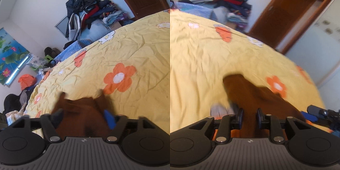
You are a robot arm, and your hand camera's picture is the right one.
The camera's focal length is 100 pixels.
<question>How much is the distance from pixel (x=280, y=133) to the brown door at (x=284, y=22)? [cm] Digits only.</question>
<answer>283.4</answer>
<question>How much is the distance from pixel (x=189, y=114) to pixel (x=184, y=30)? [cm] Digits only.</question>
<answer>32.6</answer>
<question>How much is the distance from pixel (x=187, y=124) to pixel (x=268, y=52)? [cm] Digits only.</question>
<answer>52.0</answer>
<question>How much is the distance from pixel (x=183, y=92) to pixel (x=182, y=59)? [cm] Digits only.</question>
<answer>9.9</answer>
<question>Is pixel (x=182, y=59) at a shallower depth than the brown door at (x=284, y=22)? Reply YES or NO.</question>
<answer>YES.</answer>
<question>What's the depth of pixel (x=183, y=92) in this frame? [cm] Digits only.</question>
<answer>15.5</answer>
